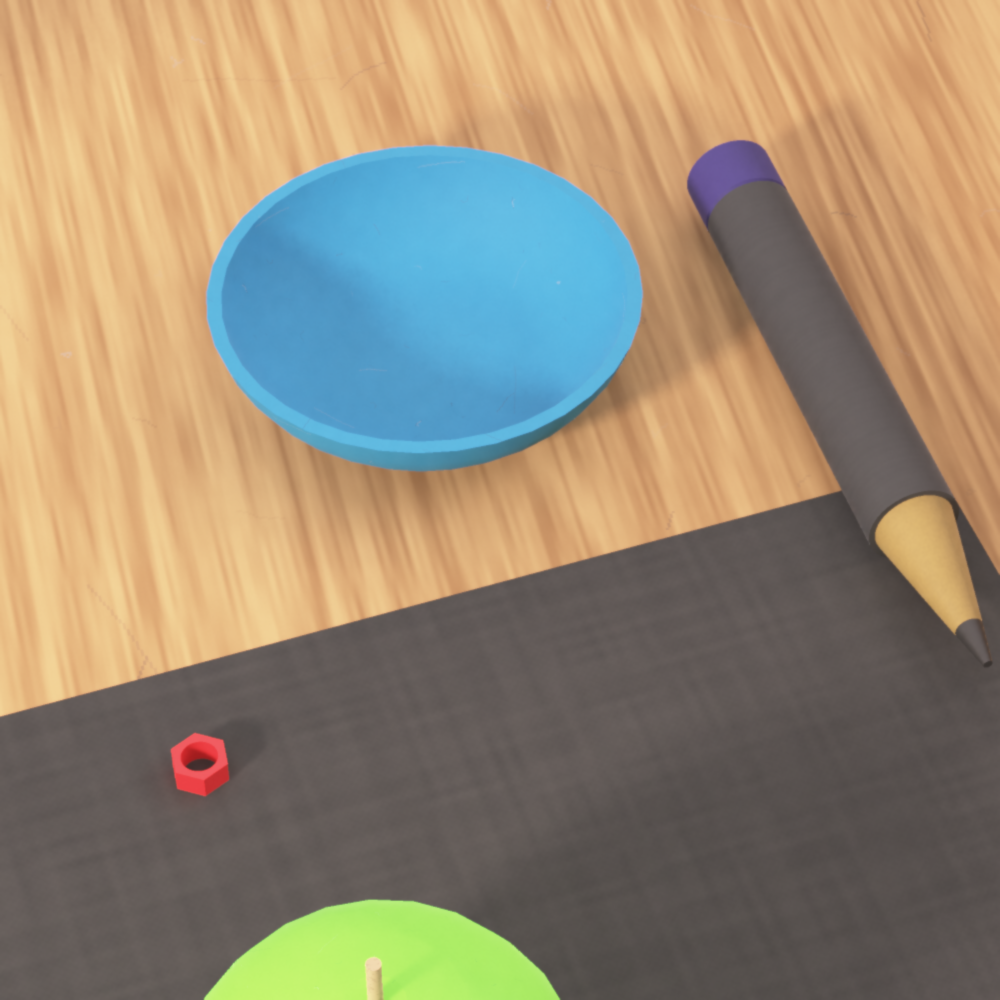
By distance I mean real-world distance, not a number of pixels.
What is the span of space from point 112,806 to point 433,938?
0.111 metres

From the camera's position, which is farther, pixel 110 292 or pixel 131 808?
pixel 110 292

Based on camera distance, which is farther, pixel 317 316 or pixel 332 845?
pixel 317 316

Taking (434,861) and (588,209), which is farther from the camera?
(588,209)

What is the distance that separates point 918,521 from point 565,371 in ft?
0.275

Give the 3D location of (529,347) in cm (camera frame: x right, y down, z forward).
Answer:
(0.6, -3.1, 71.9)

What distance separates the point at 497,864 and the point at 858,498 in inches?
4.14

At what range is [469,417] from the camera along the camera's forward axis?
706 mm

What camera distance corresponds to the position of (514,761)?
652 mm

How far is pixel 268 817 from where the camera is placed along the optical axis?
64.4cm

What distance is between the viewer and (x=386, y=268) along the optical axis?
73.2 centimetres

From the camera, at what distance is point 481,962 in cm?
55.3

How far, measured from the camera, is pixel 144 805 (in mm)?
646

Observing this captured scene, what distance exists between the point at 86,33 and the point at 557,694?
21.9 centimetres

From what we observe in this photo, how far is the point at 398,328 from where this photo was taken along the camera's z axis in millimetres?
723

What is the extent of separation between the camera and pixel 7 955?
2.048 ft

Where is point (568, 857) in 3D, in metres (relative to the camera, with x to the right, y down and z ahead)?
(0.012, 0.065, 0.637)

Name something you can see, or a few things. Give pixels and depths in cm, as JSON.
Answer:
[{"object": "marker", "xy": [837, 380], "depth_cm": 69.2}, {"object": "nut", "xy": [200, 751], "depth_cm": 65.2}]
